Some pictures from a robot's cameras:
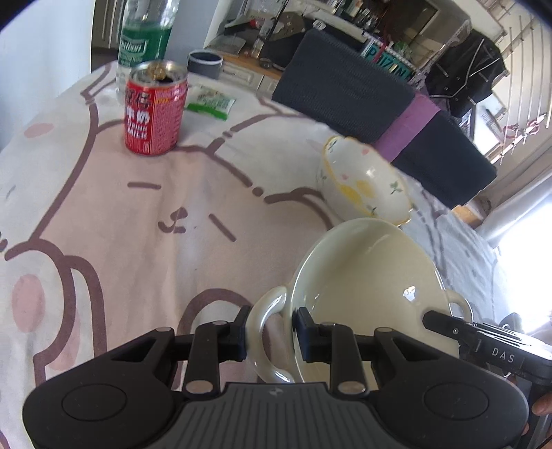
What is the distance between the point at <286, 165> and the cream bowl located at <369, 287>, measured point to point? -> Around 19.5 cm.
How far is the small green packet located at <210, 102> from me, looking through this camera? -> Around 32.0 cm.
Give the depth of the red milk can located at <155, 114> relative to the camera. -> Around 20.1 cm.
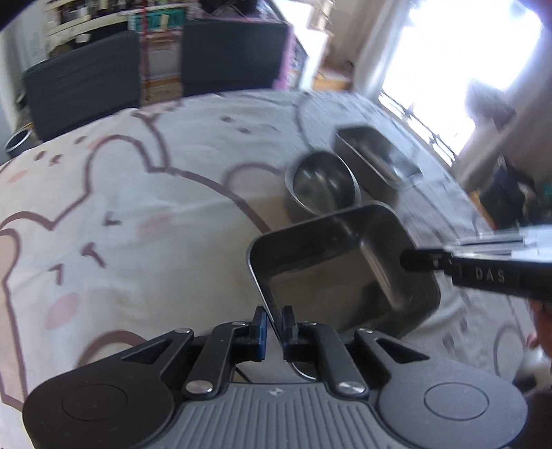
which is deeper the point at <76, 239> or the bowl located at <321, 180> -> The bowl located at <321, 180>.
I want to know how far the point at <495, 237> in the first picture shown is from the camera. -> Around 206.7 cm.
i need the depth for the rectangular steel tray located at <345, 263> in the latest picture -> Around 22.0 cm.
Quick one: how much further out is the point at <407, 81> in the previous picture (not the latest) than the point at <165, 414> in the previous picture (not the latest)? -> Around 129.8 cm.
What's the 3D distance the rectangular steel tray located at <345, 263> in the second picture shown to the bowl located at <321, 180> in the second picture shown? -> Around 15.7 cm.
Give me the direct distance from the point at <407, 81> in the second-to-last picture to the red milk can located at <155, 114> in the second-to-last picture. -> Around 189.0 cm.
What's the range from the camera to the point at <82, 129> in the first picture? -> Around 22.5 cm.
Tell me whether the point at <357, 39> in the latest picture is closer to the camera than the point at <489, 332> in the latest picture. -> No.
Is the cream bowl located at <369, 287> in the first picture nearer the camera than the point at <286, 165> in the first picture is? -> Yes.
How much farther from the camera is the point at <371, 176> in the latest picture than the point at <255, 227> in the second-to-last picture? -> 6.5 cm.
